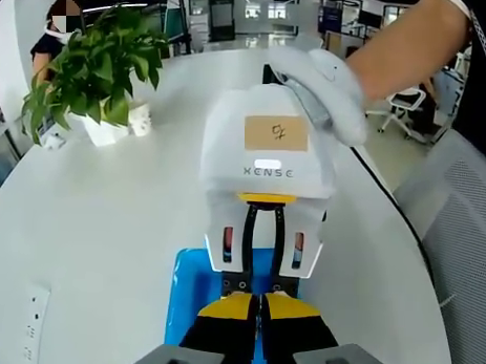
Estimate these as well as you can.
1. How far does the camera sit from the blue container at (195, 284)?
About 23.7 cm.
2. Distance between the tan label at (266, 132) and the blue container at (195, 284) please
About 21.1 cm.
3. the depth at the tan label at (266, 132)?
About 8.9 cm.
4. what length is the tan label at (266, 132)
About 2.6 cm.
